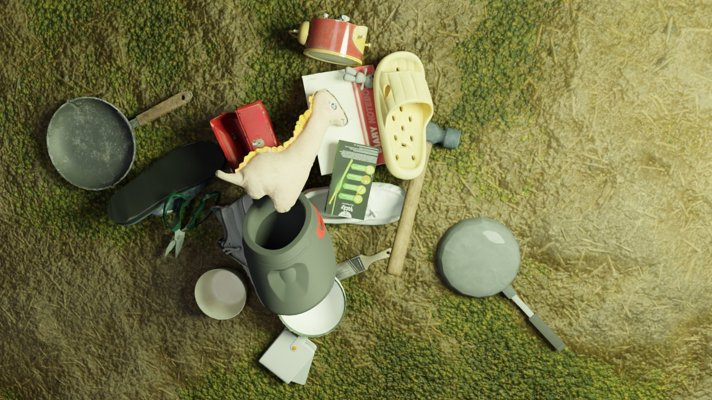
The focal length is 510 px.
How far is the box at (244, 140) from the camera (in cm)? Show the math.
Edges: (220, 145), (271, 121)
Real size parallel to the image plane ≈ 11.6 cm
Size in pixels = √((271 − 220)² + (145 − 121)²) = 56 px
Distance from the camera = focal length × real size / size in pixels = 510 × 11.6 / 56 = 105.6 cm
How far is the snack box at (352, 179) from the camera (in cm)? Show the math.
Edges: (359, 143), (344, 217)
Real size parallel to the image plane ≈ 15.1 cm
Size in pixels = √((359 − 344)² + (217 − 143)²) = 76 px
Distance from the camera = focal length × real size / size in pixels = 510 × 15.1 / 76 = 101.3 cm
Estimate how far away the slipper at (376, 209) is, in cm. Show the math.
Edges: (303, 192), (405, 193)
Real size parallel to the image plane ≈ 21.7 cm
Size in pixels = √((405 − 303)² + (193 − 192)²) = 102 px
Distance from the camera = focal length × real size / size in pixels = 510 × 21.7 / 102 = 108.5 cm
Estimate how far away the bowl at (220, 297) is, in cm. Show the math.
Edges: (194, 293), (246, 293)
Real size parallel to the image plane ≈ 11.7 cm
Size in pixels = 246 − 194 = 52 px
Distance from the camera = focal length × real size / size in pixels = 510 × 11.7 / 52 = 114.8 cm
